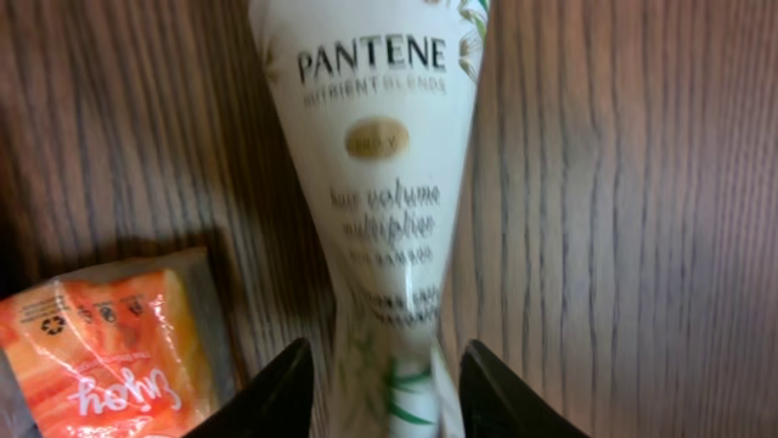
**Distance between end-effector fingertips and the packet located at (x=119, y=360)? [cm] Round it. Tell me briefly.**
The distance from the fingertips to the packet located at (x=119, y=360) is 7 cm.

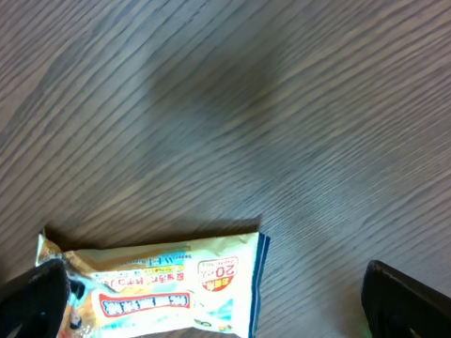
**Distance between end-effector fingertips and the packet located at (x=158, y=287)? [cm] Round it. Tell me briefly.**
The distance from the fingertips to the packet located at (x=158, y=287) is 22 cm.

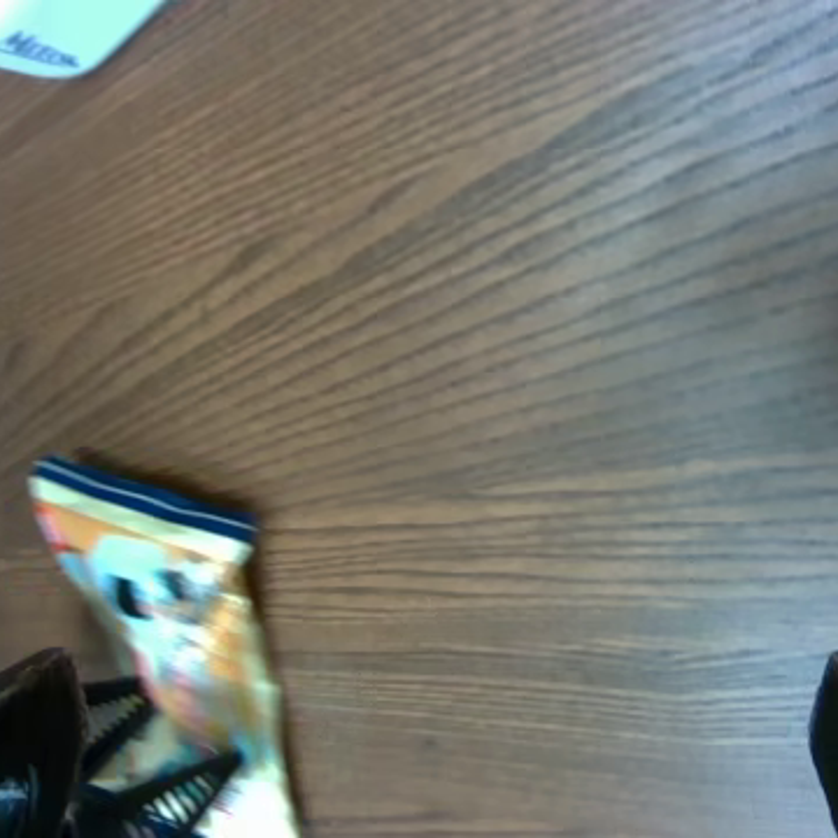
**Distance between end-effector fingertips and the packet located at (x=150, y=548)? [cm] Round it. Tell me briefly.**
The distance from the fingertips to the packet located at (x=150, y=548) is 32 cm.

